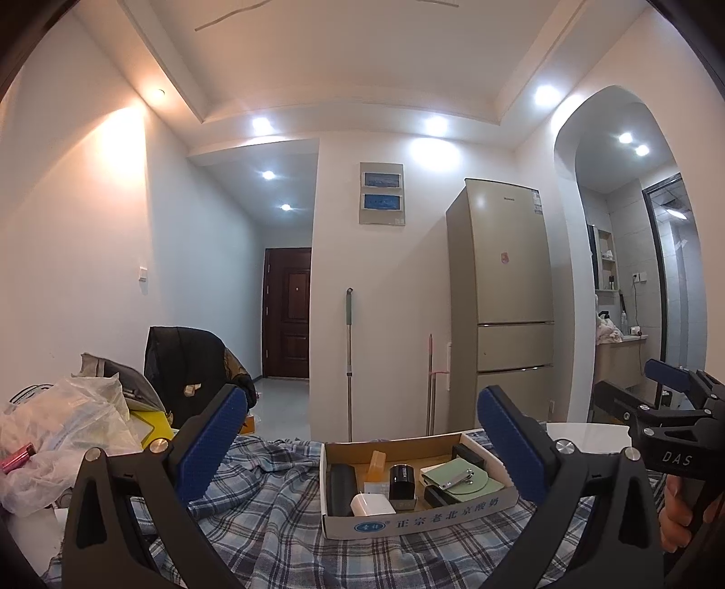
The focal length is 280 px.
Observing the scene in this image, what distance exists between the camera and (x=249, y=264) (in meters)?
3.88

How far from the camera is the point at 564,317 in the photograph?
152.8cm

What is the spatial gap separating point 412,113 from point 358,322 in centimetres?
160.2

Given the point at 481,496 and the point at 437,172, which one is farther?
the point at 437,172

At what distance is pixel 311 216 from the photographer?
3.87 meters

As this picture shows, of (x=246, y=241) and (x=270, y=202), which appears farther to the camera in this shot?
(x=246, y=241)

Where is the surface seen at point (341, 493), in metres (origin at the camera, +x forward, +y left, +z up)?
(0.298, 0.027, -0.240)

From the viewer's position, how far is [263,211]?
11.772ft

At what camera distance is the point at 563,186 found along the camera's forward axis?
1483 millimetres

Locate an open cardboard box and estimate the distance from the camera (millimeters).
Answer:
(419, 521), 227 millimeters

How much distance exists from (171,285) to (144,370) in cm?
99.4

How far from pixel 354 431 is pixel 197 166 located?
2.73 metres

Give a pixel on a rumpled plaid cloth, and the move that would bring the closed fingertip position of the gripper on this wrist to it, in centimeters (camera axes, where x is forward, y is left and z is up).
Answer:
(272, 512), offset (10.1, 9.8, -19.2)

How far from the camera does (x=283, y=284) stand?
4.52 metres

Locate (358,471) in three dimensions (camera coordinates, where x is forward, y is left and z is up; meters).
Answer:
(0.375, 0.006, -0.255)

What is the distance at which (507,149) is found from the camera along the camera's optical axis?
6.395 ft

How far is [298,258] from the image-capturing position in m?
4.55

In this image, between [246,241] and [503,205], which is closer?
[503,205]

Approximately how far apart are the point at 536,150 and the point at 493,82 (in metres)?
0.64
